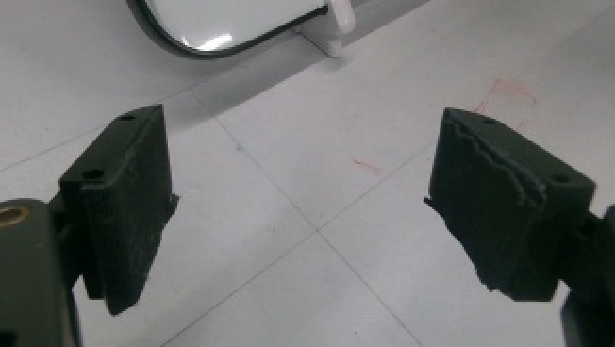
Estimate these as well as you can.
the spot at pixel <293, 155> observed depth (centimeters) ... 18
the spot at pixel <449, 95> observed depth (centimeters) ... 23
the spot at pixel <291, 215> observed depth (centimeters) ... 17
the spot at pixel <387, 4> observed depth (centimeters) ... 27
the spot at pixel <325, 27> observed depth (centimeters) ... 21
